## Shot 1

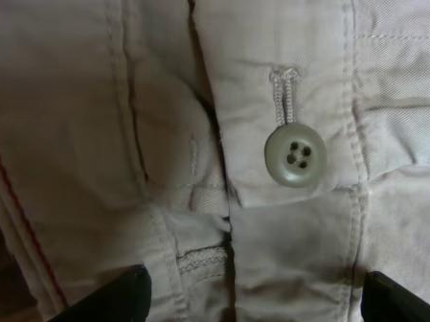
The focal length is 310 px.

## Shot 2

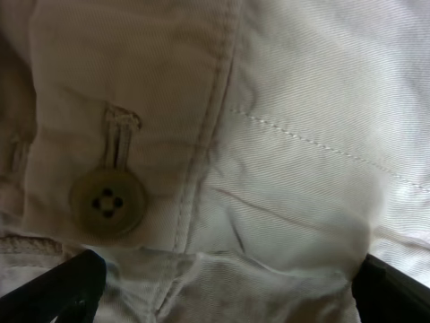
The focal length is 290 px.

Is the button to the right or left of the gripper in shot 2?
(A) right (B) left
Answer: (B) left
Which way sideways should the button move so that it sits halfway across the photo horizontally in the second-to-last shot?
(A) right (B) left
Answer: (B) left
